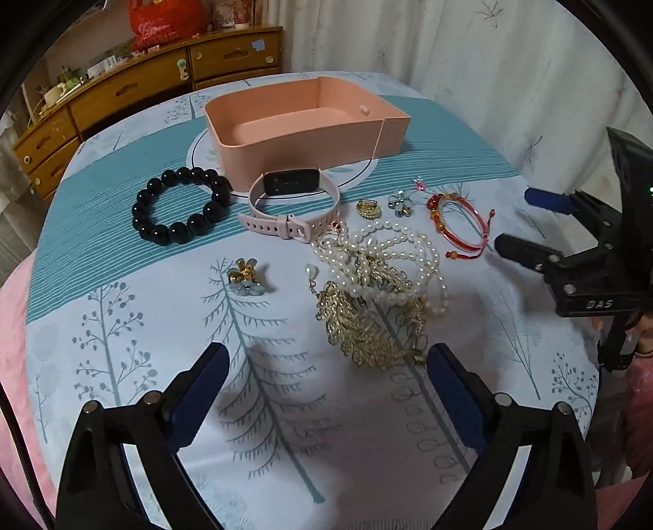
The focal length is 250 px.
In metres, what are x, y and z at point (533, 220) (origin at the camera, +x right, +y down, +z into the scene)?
(0.259, -0.070, 0.227)

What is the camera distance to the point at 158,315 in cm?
13.5

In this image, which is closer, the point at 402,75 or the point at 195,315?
the point at 195,315

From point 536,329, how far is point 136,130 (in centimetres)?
54.0

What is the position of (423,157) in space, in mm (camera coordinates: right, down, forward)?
(110, -134, 245)

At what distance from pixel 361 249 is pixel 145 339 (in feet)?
0.513

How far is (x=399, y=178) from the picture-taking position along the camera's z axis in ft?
0.717

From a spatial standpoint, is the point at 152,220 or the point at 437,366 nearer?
the point at 437,366

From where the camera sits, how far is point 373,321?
14.9 cm

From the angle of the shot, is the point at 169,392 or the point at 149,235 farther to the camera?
the point at 149,235

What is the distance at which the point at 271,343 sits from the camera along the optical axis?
137 millimetres

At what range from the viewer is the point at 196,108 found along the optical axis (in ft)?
0.885

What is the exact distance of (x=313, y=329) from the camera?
144 millimetres

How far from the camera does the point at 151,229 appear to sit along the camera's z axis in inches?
6.08

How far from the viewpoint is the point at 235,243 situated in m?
0.166

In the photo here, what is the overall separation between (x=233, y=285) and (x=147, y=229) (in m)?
0.087

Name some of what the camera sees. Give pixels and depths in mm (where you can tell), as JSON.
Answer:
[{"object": "black bead bracelet", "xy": [180, 206]}, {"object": "tree-print cloth", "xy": [286, 408], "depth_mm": 121}, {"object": "empty pink box", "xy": [306, 122], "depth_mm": 252}, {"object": "pink smartwatch", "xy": [294, 200], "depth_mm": 190}, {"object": "pearl necklace", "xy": [384, 261]}, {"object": "red cord bracelet", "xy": [461, 224]}]

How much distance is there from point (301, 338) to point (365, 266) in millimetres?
60
